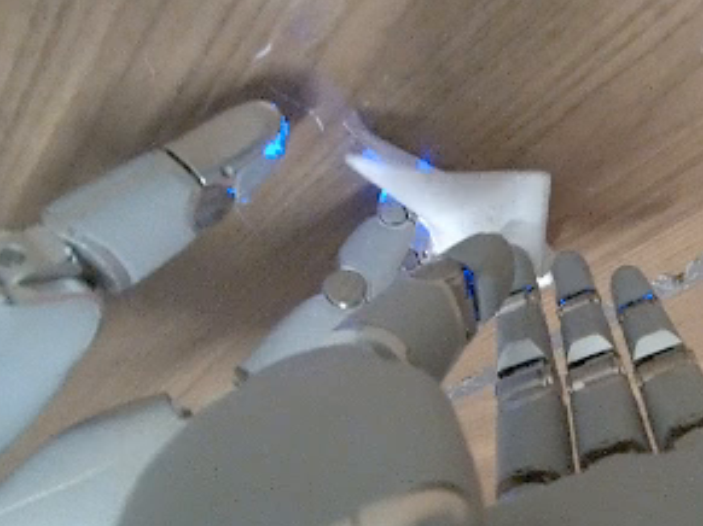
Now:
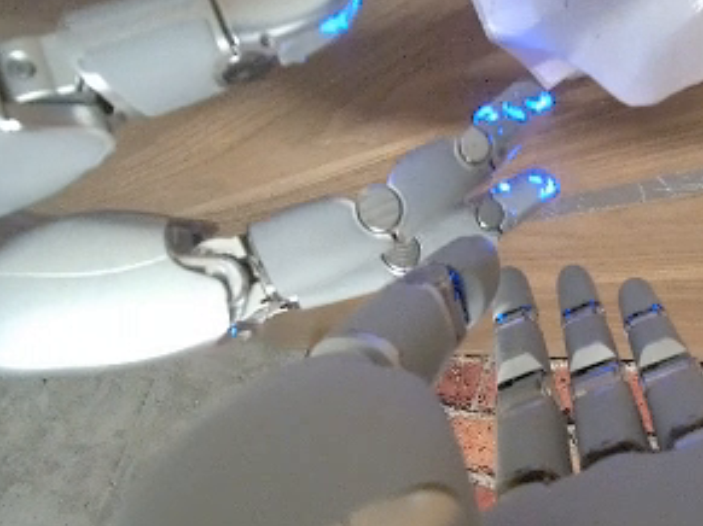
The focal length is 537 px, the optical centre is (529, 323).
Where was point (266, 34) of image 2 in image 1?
moved
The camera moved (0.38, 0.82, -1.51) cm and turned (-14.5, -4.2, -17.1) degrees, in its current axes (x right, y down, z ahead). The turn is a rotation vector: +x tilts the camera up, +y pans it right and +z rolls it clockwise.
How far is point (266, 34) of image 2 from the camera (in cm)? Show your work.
Same point in image 1: it moved, so can't triangulate
Estimated depth ≈ 11.5 cm
